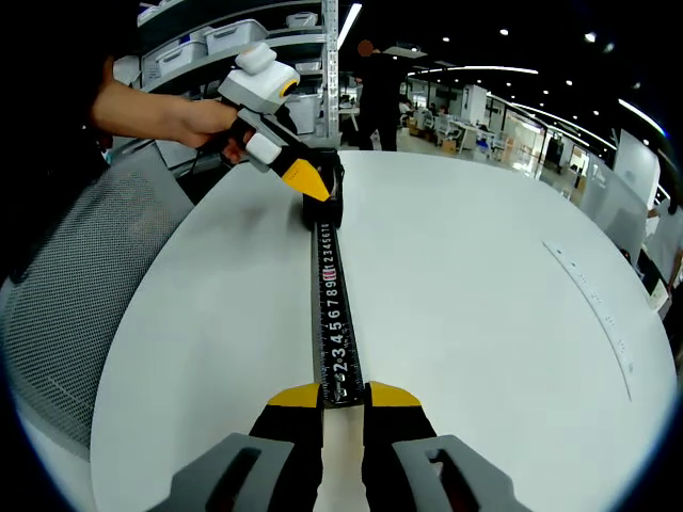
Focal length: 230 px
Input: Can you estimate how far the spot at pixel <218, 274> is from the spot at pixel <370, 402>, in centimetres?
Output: Just about 18.3 centimetres.
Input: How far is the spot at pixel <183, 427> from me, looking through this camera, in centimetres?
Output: About 9.3 centimetres.
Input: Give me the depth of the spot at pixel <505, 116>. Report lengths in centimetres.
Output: I'd say 320.5 centimetres.
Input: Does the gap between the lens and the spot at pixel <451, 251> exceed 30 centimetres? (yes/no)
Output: No
